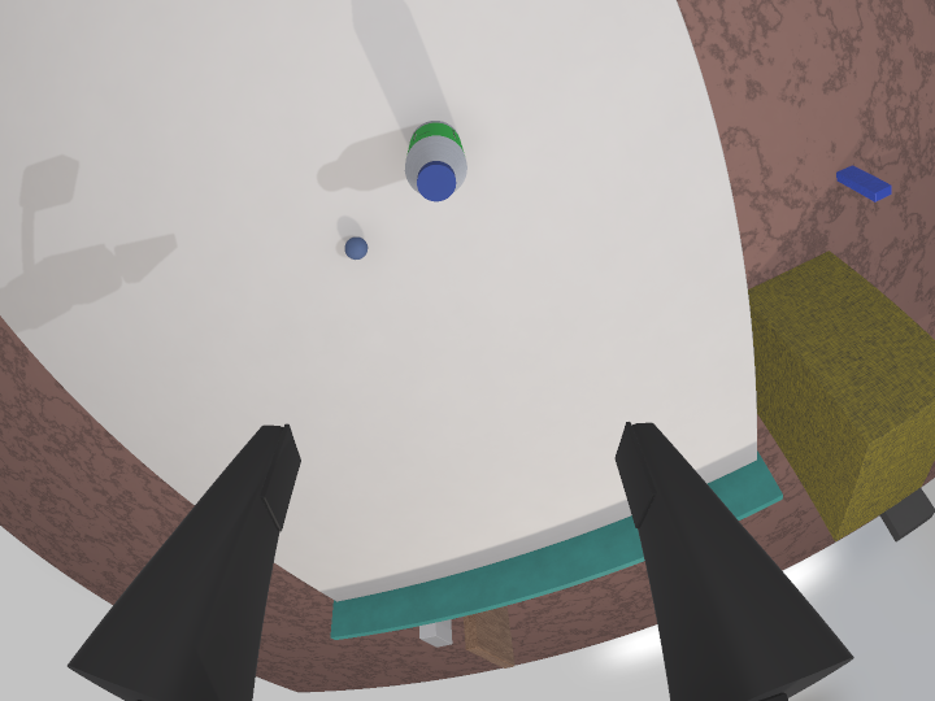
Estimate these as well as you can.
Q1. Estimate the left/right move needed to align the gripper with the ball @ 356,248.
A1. Left by 111 millimeters

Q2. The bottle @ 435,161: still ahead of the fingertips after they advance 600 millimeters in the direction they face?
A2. No

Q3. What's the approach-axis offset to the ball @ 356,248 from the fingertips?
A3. ~395 millimeters

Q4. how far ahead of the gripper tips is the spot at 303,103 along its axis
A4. ~417 millimeters

